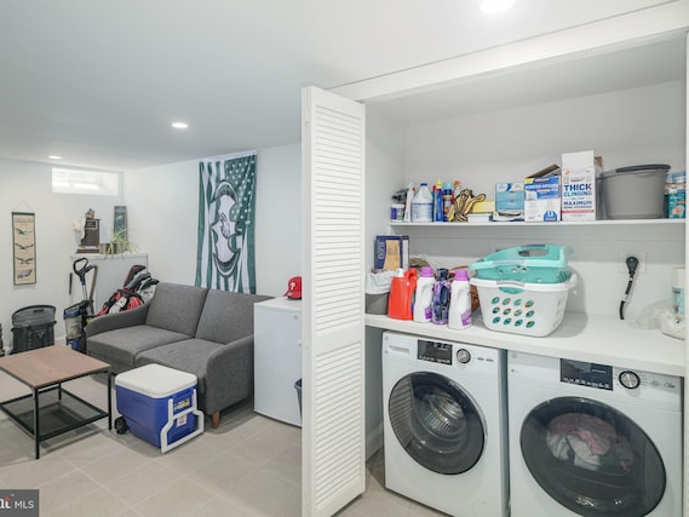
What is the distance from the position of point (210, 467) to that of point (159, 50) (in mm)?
2356

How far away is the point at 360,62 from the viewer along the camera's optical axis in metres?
1.83

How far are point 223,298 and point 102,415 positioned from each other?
139cm

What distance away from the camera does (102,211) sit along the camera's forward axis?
5.20 m

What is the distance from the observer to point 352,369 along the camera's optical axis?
209 centimetres

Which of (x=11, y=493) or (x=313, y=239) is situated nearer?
(x=313, y=239)

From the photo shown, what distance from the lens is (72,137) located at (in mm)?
3346

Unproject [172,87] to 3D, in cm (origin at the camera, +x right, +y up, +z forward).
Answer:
(-97, 97, 218)

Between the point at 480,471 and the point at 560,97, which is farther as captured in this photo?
the point at 560,97

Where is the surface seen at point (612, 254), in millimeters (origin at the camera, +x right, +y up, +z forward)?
(1521, 20, 2193)

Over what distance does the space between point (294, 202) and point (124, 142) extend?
5.46 feet

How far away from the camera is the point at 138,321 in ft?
14.3

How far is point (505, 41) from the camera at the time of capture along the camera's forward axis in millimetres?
1640

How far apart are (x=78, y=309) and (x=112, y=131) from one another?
2409mm

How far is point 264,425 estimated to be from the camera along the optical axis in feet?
9.77

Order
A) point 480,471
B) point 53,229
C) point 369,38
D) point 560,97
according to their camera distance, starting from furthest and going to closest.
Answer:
1. point 53,229
2. point 560,97
3. point 480,471
4. point 369,38

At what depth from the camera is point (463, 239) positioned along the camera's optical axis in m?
2.63

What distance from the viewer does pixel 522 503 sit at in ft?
5.85

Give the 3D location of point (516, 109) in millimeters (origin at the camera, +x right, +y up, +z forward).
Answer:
(1081, 936, 2423)

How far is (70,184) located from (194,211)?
1968 millimetres

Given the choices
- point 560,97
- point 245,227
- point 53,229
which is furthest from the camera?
point 53,229

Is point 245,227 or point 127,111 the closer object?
point 127,111

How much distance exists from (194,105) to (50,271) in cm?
369
